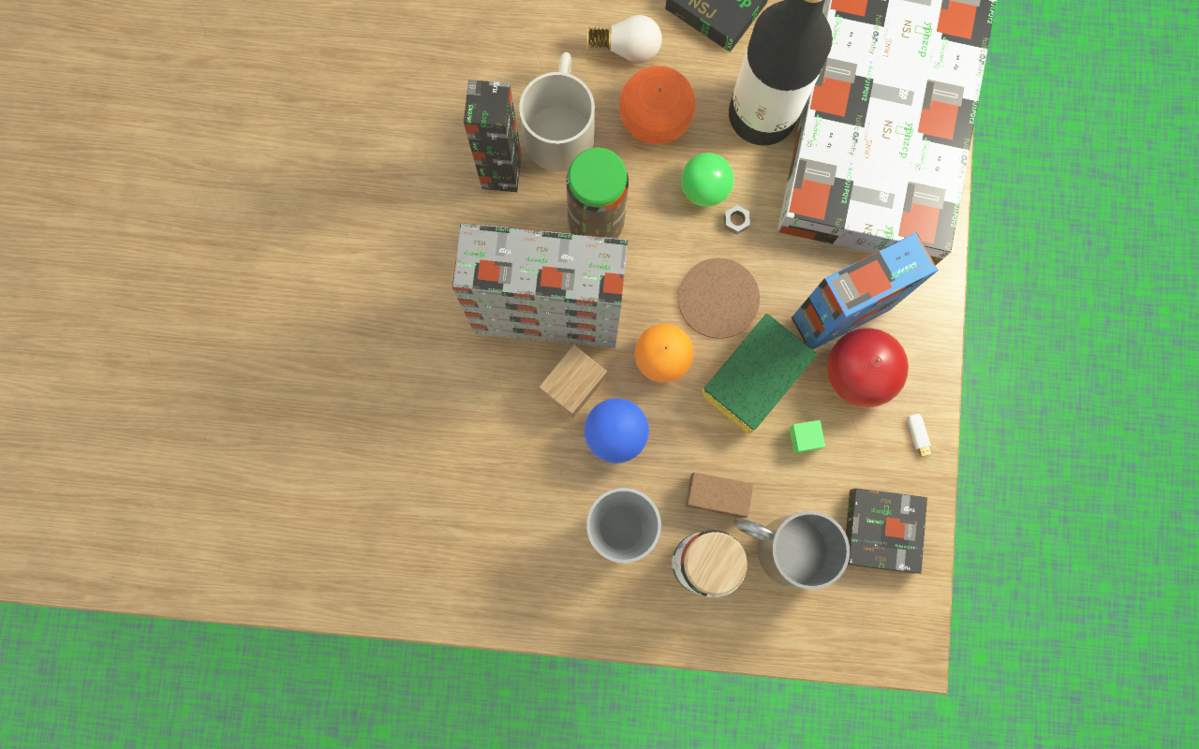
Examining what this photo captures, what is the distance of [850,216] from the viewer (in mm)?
1196

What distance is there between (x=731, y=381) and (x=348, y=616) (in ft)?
1.511

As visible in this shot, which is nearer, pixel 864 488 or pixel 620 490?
pixel 620 490

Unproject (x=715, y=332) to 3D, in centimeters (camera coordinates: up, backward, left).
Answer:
(4.5, -123.0, -12.4)

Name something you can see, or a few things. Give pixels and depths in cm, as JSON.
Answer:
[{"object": "box", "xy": [493, 134], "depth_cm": 108.9}, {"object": "ball", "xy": [616, 431], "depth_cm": 114.9}]

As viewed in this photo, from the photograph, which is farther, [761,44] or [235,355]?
[235,355]

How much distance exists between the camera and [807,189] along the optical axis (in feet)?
3.938

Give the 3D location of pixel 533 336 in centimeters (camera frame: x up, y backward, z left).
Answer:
(4.0, -121.1, 6.9)

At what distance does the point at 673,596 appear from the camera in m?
1.189

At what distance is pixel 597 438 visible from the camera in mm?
1157

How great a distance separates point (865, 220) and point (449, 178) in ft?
1.472

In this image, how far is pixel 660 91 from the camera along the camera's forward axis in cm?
119.7

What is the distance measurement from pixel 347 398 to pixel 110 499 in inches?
10.42

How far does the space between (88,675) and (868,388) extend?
1.522 meters

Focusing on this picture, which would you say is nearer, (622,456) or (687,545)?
(687,545)

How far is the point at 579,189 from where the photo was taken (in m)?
1.099

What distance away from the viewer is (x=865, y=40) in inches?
48.34

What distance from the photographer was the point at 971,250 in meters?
2.143
